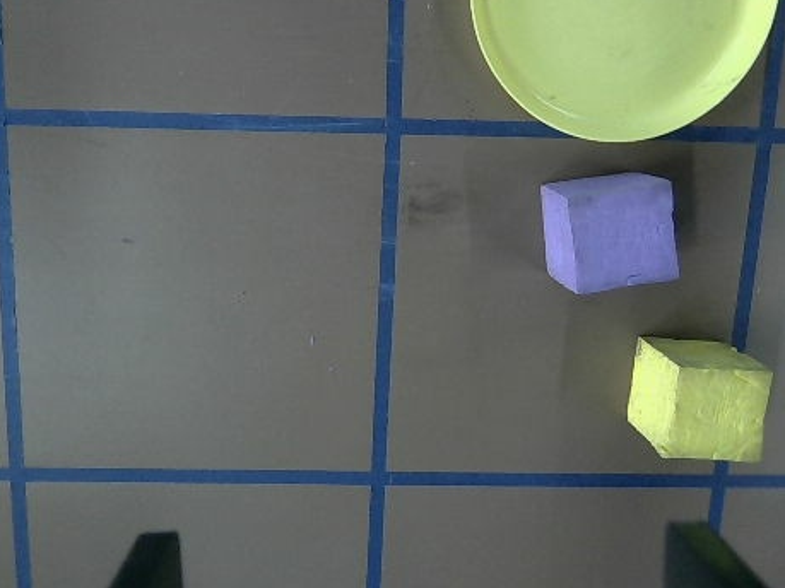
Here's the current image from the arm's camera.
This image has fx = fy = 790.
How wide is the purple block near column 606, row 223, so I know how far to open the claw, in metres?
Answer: 0.075 metres.
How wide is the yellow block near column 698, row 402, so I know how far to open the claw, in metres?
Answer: 0.081 metres.
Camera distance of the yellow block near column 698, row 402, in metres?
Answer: 0.472 metres.
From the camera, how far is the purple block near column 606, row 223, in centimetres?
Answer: 45.1 centimetres.
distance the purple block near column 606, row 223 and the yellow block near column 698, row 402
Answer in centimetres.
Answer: 12.5 centimetres.
